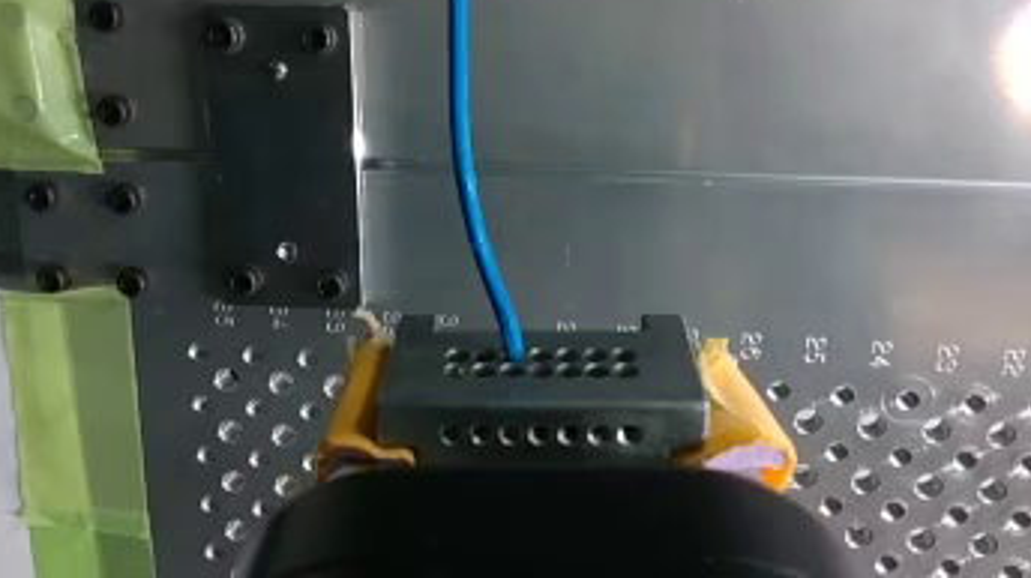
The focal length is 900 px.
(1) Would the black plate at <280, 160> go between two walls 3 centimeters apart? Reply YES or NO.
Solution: NO.
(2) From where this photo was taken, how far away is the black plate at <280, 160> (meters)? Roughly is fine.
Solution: The distance from the camera to the black plate at <280, 160> is 0.29 meters.
